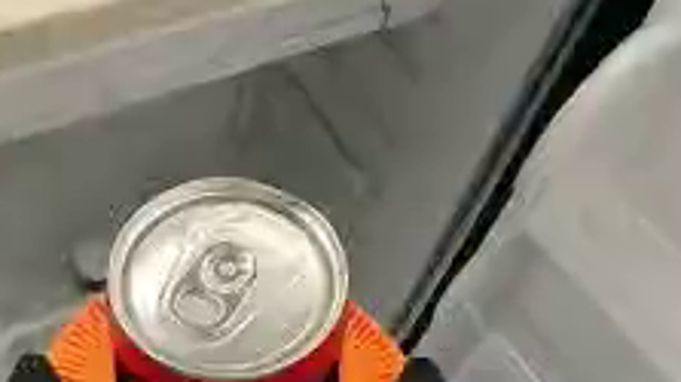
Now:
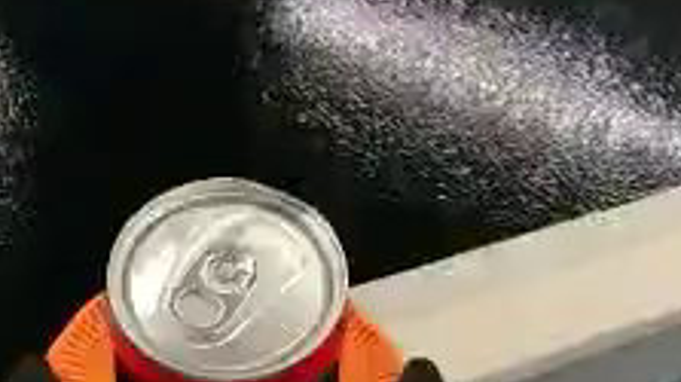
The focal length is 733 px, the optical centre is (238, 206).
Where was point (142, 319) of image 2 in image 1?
moved
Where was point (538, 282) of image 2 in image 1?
out of view
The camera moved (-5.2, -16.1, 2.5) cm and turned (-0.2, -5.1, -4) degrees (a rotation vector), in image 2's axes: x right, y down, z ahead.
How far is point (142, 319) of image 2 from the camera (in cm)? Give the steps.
Match in image 1: it moved, so can't triangulate
Estimated depth ≈ 17.0 cm
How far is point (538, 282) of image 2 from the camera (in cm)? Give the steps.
Match in image 1: out of view, so can't triangulate
Estimated depth ≈ 29.5 cm
